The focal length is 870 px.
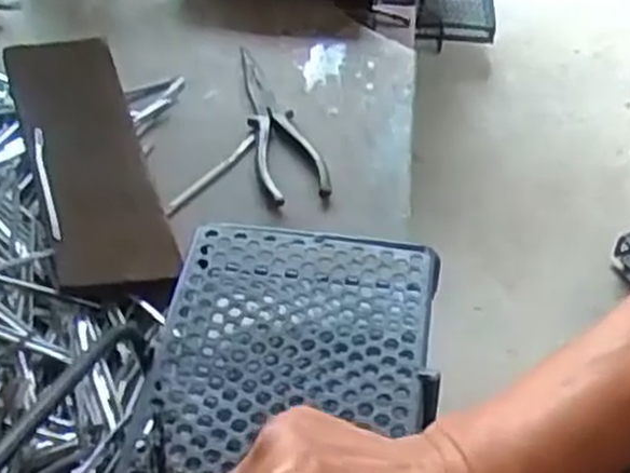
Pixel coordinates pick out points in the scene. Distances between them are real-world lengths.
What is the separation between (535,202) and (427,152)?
0.19 meters

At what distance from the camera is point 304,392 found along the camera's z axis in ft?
1.48

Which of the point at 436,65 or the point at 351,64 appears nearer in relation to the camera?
the point at 351,64

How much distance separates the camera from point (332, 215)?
64.5 cm

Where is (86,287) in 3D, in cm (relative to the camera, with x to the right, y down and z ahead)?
(-15.0, 3.4, 57.2)

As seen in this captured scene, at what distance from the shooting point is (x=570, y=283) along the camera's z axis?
50.33 inches

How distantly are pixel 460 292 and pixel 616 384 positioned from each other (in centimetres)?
91.6

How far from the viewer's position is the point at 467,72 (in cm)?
152.3

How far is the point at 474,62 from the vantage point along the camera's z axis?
1.54 m

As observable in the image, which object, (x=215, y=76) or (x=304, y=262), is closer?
(x=304, y=262)

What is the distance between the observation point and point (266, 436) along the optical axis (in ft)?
1.05

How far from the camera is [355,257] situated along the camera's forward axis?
51.2 cm

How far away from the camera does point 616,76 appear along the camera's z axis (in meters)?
1.55

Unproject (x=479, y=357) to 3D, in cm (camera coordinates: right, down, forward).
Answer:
(21.8, 16.1, 114.4)

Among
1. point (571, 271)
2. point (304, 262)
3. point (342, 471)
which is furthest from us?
point (571, 271)

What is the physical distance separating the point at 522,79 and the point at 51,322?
111.0cm

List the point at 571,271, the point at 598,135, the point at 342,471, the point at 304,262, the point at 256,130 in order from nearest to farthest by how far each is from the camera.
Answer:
the point at 342,471 < the point at 304,262 < the point at 256,130 < the point at 571,271 < the point at 598,135

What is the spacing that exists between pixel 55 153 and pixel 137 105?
4.33 inches

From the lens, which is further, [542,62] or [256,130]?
[542,62]

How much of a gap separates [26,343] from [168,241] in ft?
0.40

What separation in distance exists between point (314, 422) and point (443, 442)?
2.09 inches

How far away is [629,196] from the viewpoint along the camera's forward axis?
1.39 metres

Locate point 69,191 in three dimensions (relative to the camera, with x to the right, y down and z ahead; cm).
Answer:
(-17.4, -3.2, 61.7)
